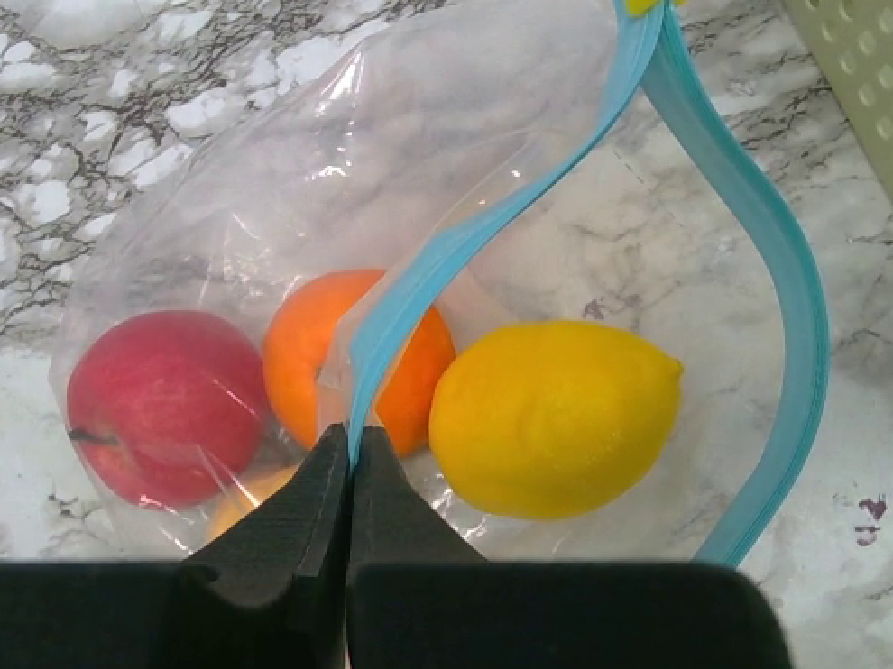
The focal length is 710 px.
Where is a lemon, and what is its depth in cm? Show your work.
Position in the image: (554, 413)
Opposite edges: (430, 420), (673, 420)
Apparent size = 673 − 430 = 243 px
True size ≈ 7.7 cm
Depth = focal length × true size / apparent size = 710 × 7.7 / 243 = 22.5 cm
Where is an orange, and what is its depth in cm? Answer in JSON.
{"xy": [302, 329], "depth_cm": 25.4}
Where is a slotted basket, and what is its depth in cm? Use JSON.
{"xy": [872, 0], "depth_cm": 24.5}
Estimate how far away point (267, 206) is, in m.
0.331
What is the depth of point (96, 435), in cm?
26.5
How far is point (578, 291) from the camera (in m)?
0.307
